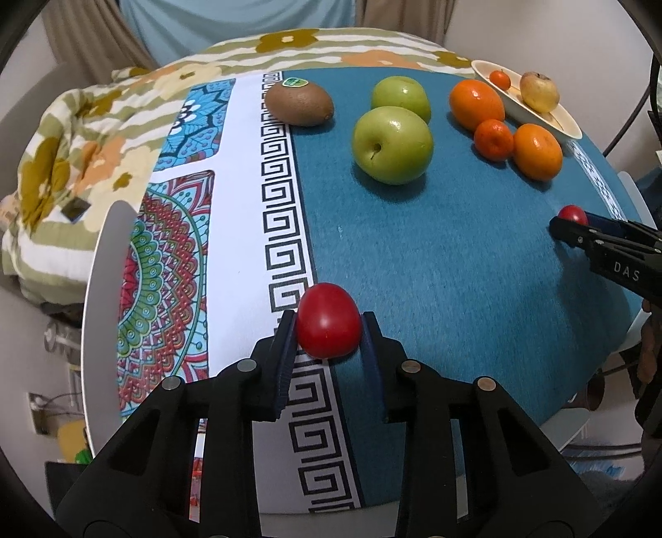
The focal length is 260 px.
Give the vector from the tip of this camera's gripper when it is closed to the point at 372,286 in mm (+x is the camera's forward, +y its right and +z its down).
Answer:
(8, 24, -17)

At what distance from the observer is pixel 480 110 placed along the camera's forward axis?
17.7 centimetres

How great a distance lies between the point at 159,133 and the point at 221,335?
2.270 ft

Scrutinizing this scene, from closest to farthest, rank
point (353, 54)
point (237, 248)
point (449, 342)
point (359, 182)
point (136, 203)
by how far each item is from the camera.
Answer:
1. point (449, 342)
2. point (237, 248)
3. point (359, 182)
4. point (136, 203)
5. point (353, 54)

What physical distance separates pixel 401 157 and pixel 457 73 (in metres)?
0.902

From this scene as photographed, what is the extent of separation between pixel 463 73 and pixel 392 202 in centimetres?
92.4

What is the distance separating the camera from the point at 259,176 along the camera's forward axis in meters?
0.176

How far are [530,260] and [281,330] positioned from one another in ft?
0.574

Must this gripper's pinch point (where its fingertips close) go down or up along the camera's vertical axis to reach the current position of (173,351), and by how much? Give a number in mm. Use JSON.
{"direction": "down", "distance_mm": 21}

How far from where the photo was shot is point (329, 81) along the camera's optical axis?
0.256m

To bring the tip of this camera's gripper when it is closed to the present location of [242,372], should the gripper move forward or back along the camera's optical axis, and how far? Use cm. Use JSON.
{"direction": "back", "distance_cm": 5.9}

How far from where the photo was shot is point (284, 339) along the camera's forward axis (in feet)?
0.304

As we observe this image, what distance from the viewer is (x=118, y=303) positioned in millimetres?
118

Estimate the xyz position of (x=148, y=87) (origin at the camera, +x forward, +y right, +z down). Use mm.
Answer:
(625, -687, -632)

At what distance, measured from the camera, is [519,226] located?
158 millimetres

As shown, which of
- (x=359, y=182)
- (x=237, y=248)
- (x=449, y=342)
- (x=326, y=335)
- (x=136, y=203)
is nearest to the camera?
(x=326, y=335)

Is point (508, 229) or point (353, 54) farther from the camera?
point (353, 54)

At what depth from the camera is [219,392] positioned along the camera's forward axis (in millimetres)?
61

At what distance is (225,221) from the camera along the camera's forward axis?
6.20 inches

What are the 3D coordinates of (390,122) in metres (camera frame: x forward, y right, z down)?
(0.135, 0.037, -0.078)

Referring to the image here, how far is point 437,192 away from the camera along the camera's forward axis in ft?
0.560

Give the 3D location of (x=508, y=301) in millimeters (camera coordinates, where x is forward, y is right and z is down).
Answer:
(131, 115, 31)

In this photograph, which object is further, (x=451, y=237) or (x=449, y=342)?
(x=451, y=237)

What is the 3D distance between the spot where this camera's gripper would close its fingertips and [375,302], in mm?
27

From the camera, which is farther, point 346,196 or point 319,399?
point 346,196

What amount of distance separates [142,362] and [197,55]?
4.039 ft

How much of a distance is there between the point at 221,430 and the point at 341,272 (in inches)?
4.16
